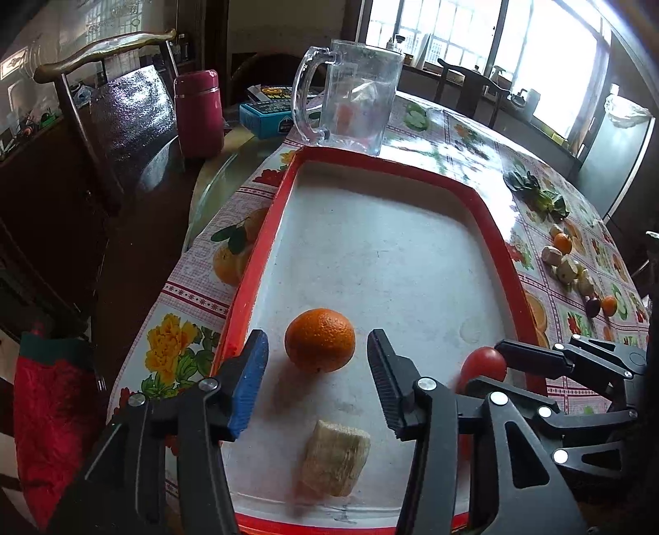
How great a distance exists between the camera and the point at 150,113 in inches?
15.82

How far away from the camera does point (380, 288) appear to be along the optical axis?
0.580ft

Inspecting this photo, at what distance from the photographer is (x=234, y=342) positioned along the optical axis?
120 mm

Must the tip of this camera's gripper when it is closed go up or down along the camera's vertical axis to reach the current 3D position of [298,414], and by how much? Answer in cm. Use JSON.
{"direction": "down", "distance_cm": 4.2}

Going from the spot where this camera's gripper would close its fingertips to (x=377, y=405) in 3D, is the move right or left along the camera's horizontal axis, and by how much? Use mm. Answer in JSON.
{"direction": "right", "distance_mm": 34}

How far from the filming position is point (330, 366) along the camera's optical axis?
119 mm

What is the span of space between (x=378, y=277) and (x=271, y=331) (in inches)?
3.40

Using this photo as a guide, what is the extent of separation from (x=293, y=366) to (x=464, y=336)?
12.4cm

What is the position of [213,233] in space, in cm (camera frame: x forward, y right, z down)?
(19.4, -8.5, -3.0)

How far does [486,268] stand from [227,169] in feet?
0.96

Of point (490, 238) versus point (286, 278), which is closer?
point (286, 278)

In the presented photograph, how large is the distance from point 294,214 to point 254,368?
0.15 meters

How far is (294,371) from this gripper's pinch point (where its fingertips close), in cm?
2.6

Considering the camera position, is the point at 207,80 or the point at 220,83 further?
the point at 220,83

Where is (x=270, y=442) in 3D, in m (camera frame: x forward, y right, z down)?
(0.108, -0.024, 0.089)

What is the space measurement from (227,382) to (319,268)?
11.6 centimetres

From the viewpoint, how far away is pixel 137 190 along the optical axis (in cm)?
27.5

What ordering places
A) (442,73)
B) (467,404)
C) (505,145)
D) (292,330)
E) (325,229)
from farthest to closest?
(442,73), (505,145), (325,229), (292,330), (467,404)

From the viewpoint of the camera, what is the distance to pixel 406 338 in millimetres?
154

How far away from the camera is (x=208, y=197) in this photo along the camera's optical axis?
22.9 cm

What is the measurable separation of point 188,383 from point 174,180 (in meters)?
0.28

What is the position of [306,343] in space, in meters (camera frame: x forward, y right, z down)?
(0.116, -0.005, 0.034)

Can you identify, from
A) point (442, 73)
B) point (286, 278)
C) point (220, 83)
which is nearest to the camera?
point (286, 278)

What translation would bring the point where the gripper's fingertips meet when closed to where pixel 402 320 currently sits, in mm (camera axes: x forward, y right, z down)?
(32, 58, -1)

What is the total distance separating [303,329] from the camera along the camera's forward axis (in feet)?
0.39

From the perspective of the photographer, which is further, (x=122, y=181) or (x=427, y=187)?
(x=122, y=181)

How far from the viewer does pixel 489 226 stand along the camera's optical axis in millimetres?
213
